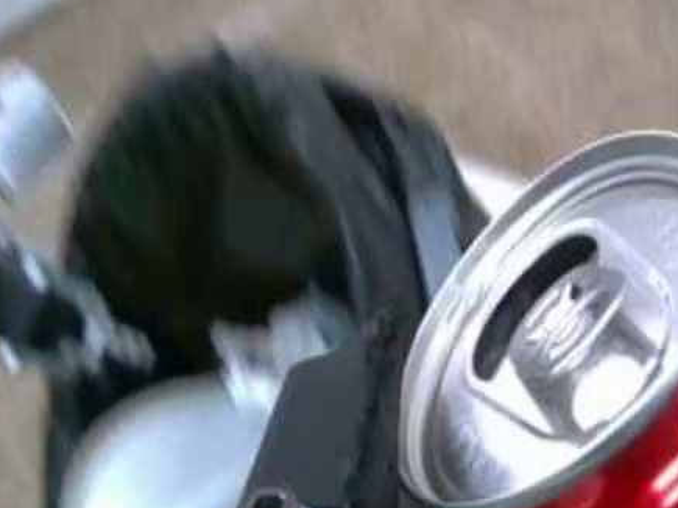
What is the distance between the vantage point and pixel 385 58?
858 mm

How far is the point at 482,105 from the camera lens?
79.8cm

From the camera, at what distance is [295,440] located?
0.102 meters

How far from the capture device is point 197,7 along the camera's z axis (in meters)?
0.954

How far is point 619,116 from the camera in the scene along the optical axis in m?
0.749

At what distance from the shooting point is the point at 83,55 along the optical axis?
0.947m

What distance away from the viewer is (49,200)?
853 mm

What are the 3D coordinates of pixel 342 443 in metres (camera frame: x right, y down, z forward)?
(0.001, 0.019, 0.100)

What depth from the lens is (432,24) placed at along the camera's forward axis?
87.1 cm

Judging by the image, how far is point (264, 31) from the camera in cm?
91.5
